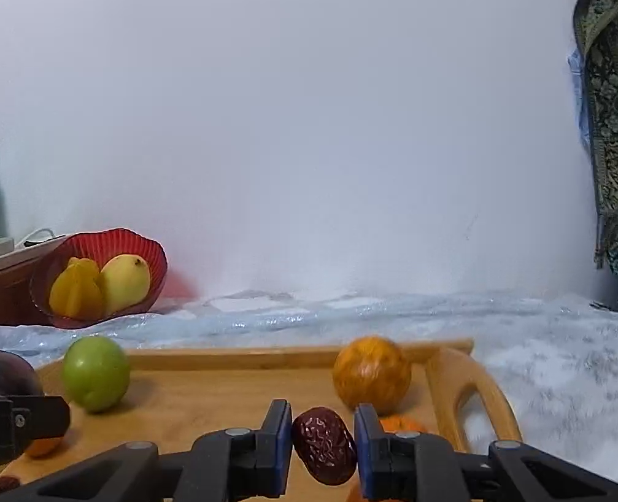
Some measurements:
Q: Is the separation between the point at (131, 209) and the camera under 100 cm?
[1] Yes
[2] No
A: 1
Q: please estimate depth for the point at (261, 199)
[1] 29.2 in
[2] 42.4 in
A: 1
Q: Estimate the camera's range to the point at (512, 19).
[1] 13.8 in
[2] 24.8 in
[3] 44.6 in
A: 2
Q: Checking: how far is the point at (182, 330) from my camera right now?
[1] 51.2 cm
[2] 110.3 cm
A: 1
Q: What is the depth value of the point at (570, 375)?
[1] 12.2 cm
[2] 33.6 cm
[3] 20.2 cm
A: 2
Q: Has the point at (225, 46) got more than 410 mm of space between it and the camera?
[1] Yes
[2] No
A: 1
